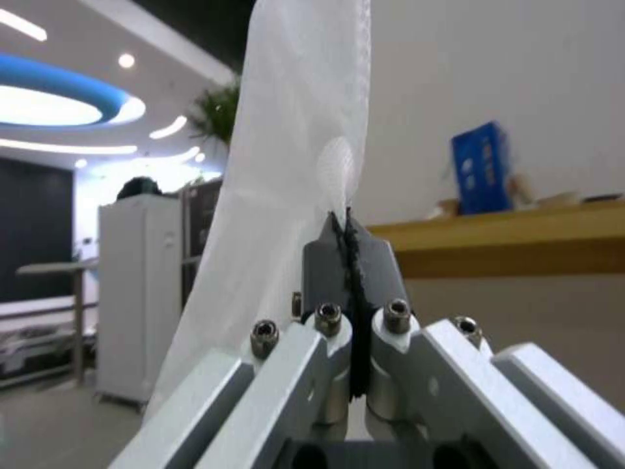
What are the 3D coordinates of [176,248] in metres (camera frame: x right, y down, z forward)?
(-0.988, 0.076, 2.296)

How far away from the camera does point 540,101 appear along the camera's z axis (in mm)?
1616

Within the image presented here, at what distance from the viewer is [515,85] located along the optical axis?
166.7 centimetres

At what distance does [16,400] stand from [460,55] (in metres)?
3.63

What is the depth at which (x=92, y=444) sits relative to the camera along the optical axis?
5.336 ft

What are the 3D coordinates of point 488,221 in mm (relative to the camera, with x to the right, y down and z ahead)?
(755, -43, 1367)

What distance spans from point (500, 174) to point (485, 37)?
73.6 cm

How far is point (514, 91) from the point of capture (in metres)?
1.67

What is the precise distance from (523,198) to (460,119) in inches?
20.83

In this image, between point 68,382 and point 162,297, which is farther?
point 68,382

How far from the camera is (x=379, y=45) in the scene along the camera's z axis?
2.02m

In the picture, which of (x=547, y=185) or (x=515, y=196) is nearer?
(x=515, y=196)

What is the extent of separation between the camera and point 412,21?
1.92 meters

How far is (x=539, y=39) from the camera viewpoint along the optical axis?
162.4cm

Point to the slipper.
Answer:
(293, 131)

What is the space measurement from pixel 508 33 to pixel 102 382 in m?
3.00

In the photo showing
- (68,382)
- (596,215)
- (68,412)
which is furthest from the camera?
(68,382)

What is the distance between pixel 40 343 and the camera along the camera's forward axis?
2821 mm
